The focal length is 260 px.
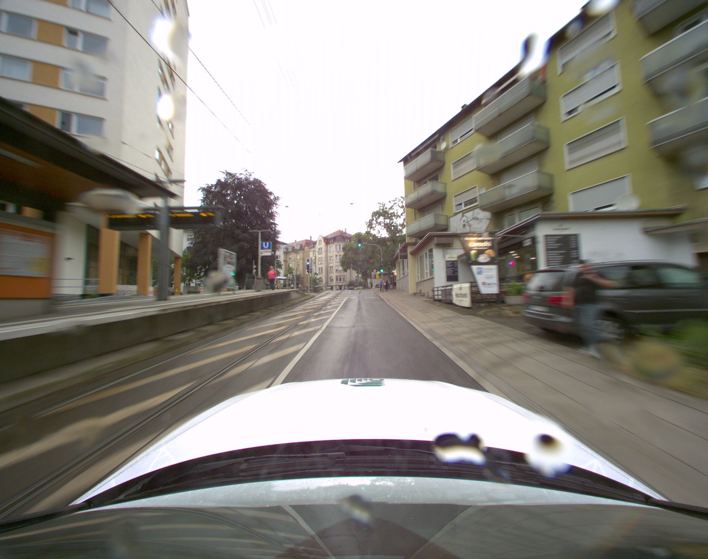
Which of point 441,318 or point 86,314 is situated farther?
point 441,318

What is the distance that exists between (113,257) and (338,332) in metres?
16.8

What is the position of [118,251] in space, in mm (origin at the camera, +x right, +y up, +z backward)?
(-15126, 1643, -16638)

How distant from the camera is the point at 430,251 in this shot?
71.2 ft

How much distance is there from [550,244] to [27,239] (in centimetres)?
1575

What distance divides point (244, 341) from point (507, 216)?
1961 cm

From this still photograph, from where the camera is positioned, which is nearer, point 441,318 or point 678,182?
point 441,318

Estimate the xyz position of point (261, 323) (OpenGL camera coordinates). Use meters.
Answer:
(-3.33, -1.53, -9.09)

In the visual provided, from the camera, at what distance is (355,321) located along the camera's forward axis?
934cm

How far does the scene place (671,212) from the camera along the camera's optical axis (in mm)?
10902

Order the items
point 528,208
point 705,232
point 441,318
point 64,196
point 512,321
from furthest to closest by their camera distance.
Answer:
point 528,208 > point 705,232 > point 441,318 > point 512,321 > point 64,196

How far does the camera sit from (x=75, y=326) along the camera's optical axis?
4.85m

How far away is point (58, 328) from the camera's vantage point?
178 inches

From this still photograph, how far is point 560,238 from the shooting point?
1118cm

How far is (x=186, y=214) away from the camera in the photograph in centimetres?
912

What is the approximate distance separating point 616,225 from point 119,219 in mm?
19251

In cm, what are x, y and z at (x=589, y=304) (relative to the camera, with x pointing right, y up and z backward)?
(412, -48, -473)

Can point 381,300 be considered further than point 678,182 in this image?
Yes

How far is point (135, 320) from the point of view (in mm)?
6109

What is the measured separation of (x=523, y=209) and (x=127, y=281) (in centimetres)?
3461

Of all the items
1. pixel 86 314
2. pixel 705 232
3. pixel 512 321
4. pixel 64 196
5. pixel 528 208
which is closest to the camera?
pixel 86 314

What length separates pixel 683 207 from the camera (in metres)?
10.8

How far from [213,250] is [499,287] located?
3564 cm
